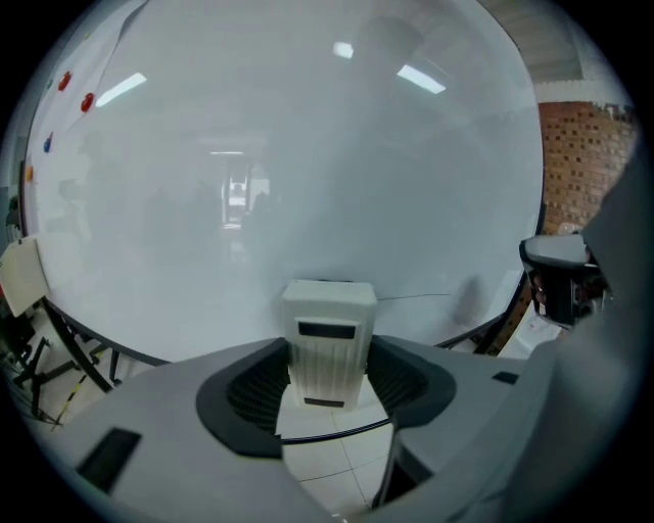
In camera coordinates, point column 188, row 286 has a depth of 10.1 centimeters.
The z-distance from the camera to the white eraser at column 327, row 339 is 9.5 centimeters.
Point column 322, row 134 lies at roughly 8.8 centimeters from the camera.
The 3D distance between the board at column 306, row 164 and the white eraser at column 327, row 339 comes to 11.7 centimeters.
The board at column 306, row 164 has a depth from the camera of 9.3 centimeters.
